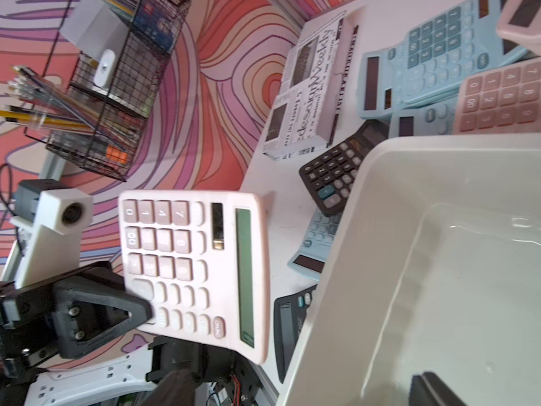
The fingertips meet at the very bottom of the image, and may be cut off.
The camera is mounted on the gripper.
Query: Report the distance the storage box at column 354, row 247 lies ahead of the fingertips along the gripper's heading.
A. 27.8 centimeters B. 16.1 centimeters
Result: B. 16.1 centimeters
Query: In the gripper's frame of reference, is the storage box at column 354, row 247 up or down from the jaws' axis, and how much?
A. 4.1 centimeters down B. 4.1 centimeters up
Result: A. 4.1 centimeters down
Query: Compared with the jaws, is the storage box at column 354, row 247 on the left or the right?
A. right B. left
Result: A. right
